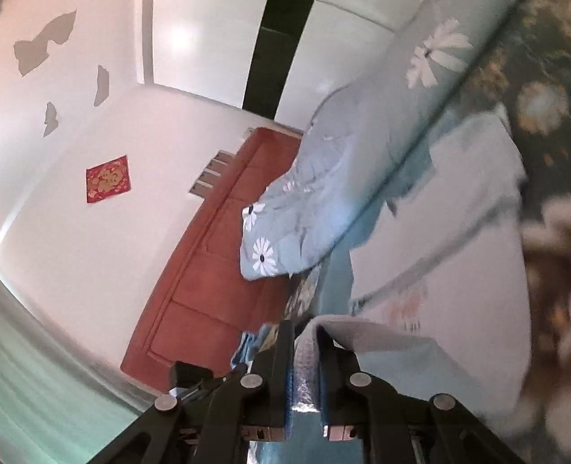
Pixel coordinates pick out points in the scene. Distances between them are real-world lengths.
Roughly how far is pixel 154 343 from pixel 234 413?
4.148 feet

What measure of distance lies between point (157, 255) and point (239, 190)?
59.7 cm

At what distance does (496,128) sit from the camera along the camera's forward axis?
20.0 centimetres

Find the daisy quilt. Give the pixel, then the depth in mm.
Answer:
[301, 217], 1054 mm

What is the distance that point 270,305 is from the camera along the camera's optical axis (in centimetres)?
125.9

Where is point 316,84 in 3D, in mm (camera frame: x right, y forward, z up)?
(200, 1719, 1035)

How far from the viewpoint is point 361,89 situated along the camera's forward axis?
4.212 feet

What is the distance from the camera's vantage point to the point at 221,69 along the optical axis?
183.9 centimetres

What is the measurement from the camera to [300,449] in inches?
14.27

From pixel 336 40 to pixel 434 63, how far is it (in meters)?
1.39

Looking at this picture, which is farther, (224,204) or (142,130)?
(142,130)

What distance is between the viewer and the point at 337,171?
0.97 m

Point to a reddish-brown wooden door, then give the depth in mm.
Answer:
(211, 271), 1285 mm

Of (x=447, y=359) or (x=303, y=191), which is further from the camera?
(x=303, y=191)

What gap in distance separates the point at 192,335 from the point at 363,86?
58.53 inches

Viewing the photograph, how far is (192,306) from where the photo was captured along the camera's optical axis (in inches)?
46.68

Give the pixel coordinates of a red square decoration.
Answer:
(107,178)

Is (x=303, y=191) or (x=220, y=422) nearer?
(x=220, y=422)

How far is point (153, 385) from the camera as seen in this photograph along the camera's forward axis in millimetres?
997

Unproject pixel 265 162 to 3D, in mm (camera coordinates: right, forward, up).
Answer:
(-128, 1708, 440)

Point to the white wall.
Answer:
(56, 181)
